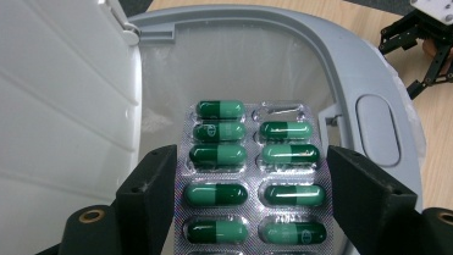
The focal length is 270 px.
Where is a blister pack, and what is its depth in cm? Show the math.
Location: (254, 203)
Opposite edges: (175, 196), (331, 196)
Span in pixels = 331 − 175 = 156 px
Real span ≈ 5.2 cm
Depth = focal length × real span / span in pixels = 270 × 5.2 / 156 = 9.0 cm
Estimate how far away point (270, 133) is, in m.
0.094
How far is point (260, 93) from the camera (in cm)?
20.6
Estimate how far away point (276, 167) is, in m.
0.090
